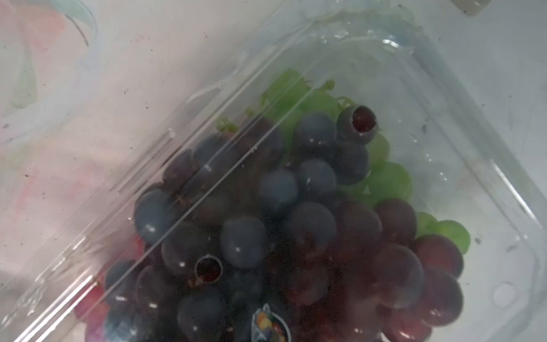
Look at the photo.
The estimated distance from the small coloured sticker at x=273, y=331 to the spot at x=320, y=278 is 2.4 cm.
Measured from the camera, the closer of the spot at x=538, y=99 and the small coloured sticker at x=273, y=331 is the small coloured sticker at x=273, y=331.
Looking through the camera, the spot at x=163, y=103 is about 17.2 cm away.
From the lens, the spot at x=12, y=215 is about 16.2 cm away.
